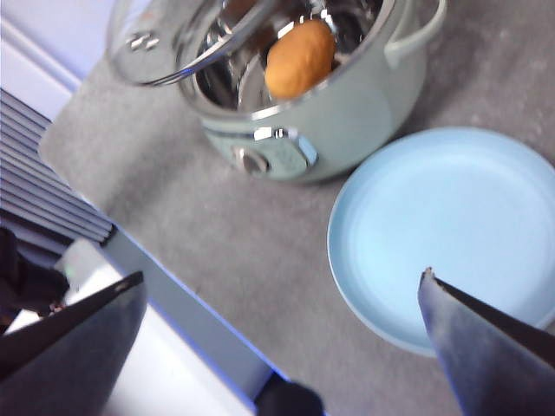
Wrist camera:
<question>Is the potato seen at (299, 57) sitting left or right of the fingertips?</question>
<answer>Right.</answer>
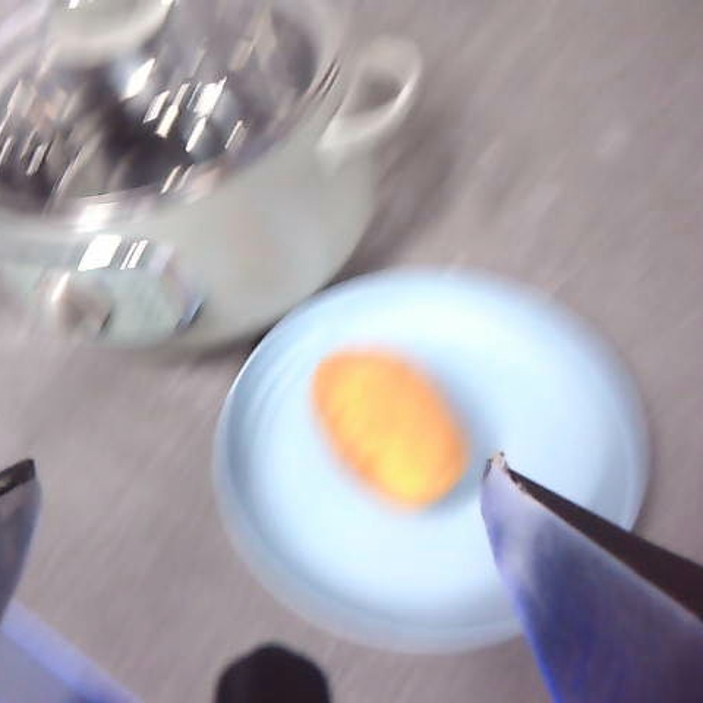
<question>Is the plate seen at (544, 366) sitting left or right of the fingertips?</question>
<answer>Right.</answer>
